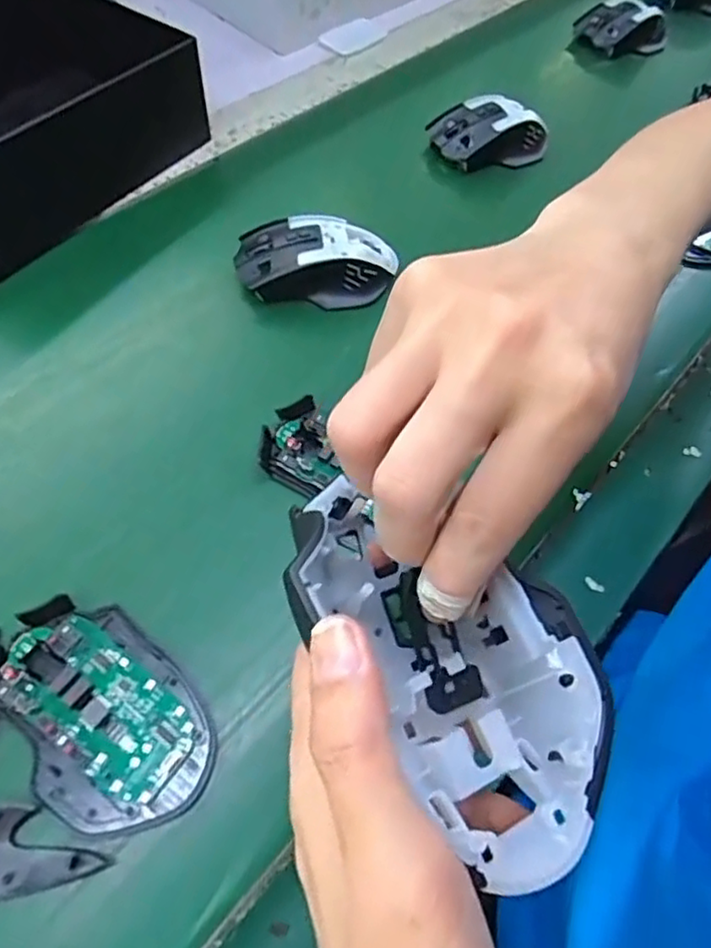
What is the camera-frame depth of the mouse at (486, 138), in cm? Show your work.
Opposite edges: (427, 137), (546, 128)
Physical size parallel to the image plane: about 10.4 cm
Size in pixels = sqrt((546 - 427)^2 + (137 - 128)^2) = 119 px
Focal length: about 640 px
Depth = focal length * physical size / size in pixels = 640 * 10.4 / 119 = 55.9 cm
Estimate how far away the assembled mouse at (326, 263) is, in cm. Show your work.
Opposite edges: (236, 251), (398, 271)
Physical size parallel to the image plane: about 11.6 cm
Size in pixels = sqrt((398 - 236)^2 + (271 - 251)^2) = 163 px
Depth = focal length * physical size / size in pixels = 640 * 11.6 / 163 = 45.5 cm
